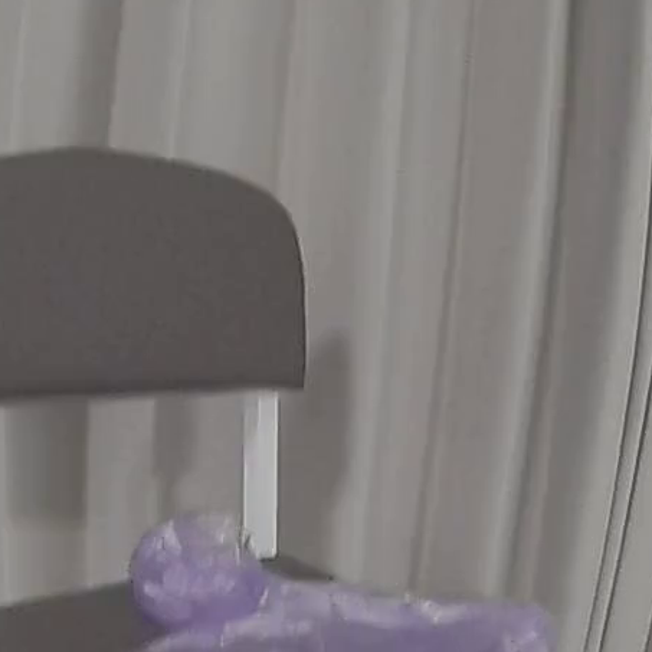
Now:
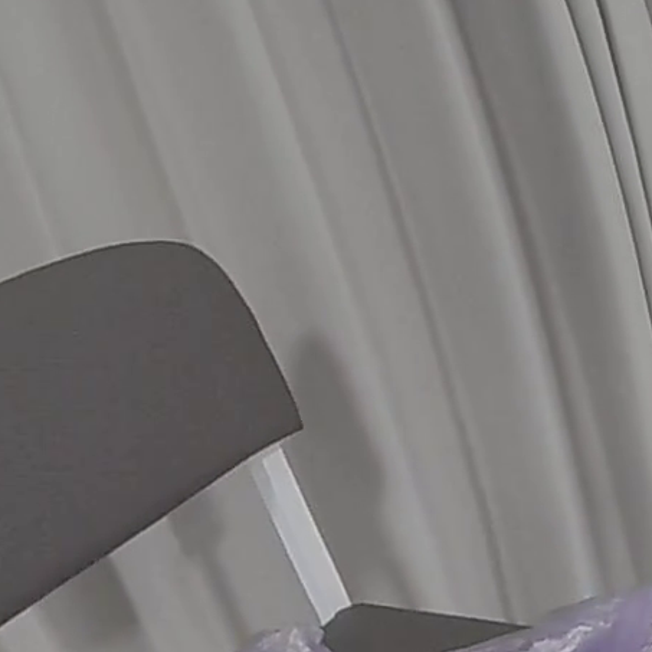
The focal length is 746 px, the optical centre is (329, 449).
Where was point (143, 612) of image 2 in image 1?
[92, 507]
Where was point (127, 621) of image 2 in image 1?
[76, 509]
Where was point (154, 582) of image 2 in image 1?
[115, 484]
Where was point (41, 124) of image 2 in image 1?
[203, 73]
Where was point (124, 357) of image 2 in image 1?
[194, 257]
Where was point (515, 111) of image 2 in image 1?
[577, 234]
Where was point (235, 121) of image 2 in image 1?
[353, 142]
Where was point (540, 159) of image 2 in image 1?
[581, 279]
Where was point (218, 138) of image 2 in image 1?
[333, 150]
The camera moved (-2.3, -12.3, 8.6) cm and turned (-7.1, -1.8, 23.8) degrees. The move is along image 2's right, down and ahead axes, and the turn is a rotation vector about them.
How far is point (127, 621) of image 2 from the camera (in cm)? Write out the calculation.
In image 1: (76, 509)
Lens distortion: too large to triangulate
Depth ≈ 89.0 cm
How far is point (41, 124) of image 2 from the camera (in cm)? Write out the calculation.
In image 1: (203, 73)
Lens distortion: too large to triangulate
Depth ≈ 68.4 cm
